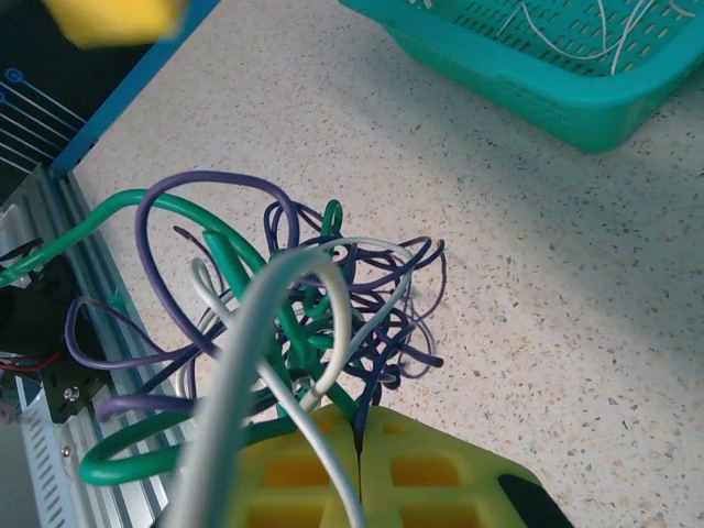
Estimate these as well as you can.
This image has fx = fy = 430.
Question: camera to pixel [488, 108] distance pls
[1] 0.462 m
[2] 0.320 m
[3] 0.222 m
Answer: [2] 0.320 m

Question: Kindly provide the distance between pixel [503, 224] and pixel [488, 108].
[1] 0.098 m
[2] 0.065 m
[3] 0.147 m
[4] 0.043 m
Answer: [1] 0.098 m

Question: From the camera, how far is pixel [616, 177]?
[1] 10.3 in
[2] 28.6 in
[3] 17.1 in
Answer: [1] 10.3 in

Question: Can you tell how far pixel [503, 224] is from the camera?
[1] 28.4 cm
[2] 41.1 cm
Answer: [1] 28.4 cm

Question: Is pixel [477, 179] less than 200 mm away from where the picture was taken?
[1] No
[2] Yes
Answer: [1] No

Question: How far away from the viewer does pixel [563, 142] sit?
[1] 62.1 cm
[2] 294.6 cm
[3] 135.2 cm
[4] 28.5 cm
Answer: [4] 28.5 cm

